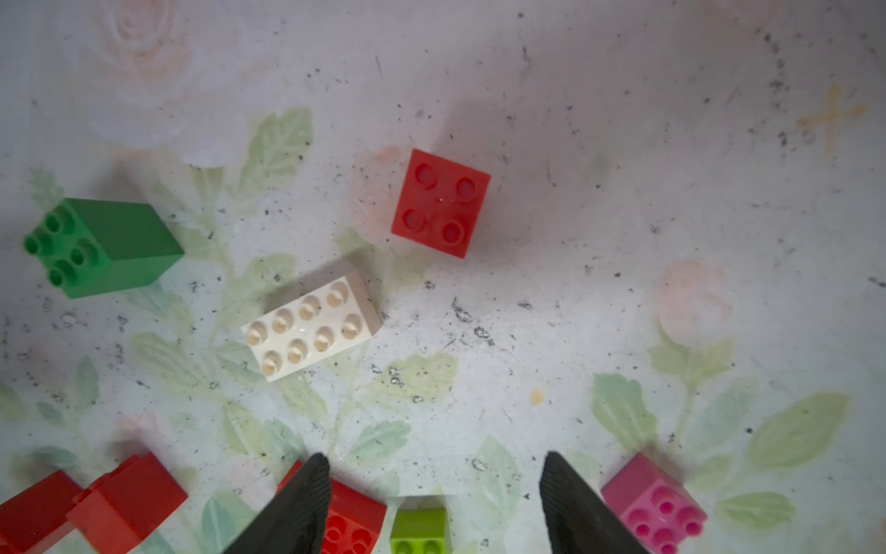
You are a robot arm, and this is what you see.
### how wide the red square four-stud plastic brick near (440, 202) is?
0.031 m

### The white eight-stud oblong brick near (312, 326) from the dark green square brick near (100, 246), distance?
0.100 m

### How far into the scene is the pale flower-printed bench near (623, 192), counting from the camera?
0.148 m

